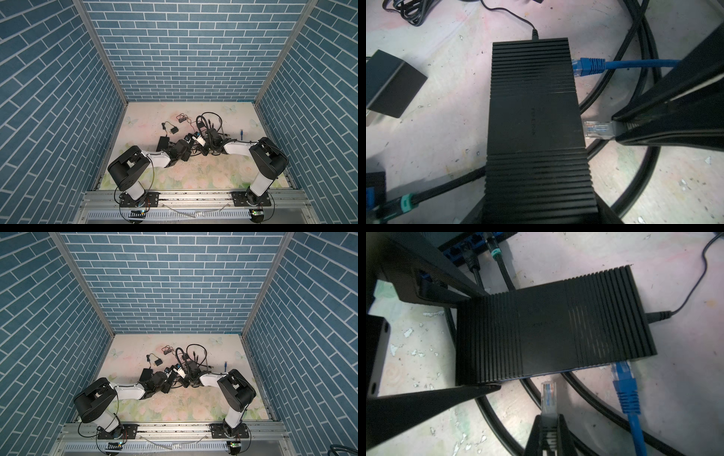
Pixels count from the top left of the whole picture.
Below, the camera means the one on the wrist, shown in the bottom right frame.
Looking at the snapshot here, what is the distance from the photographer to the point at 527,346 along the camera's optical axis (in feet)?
0.309

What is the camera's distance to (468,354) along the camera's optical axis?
0.098 metres

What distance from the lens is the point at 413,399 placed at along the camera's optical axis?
0.059m

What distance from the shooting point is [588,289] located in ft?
0.322

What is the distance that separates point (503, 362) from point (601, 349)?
70 millimetres

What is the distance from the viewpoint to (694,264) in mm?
119

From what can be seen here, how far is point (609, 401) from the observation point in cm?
10.2

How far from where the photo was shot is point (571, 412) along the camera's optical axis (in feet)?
0.344

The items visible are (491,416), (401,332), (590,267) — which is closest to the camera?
(491,416)

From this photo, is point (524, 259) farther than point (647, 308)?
Yes

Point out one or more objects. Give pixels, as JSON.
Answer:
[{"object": "clear plug", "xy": [548, 395]}]

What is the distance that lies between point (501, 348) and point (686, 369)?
0.148 metres

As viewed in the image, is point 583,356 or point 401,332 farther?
point 401,332

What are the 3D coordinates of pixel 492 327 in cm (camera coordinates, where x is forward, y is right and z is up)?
(10.2, -4.1, 1.2)

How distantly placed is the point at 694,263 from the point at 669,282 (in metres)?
0.031

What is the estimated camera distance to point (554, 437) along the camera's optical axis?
0.275ft

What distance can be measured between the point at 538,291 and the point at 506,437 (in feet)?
0.392

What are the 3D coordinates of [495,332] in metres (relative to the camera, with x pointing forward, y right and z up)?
(0.100, -0.039, 0.008)
